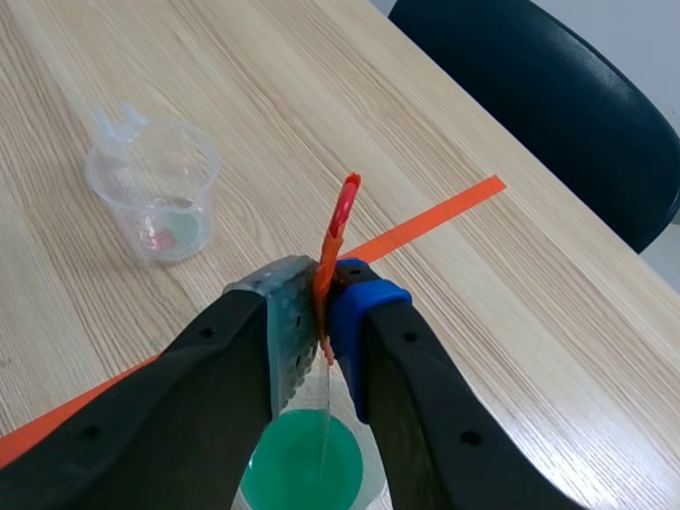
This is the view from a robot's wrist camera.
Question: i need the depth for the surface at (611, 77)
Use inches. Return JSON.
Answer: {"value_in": 21.3}

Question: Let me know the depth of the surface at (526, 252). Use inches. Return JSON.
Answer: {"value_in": 19.3}

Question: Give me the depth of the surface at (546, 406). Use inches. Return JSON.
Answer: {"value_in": 16.1}

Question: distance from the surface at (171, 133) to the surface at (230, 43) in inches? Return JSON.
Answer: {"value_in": 9.1}

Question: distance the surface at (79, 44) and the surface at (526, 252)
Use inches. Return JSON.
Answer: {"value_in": 20.4}

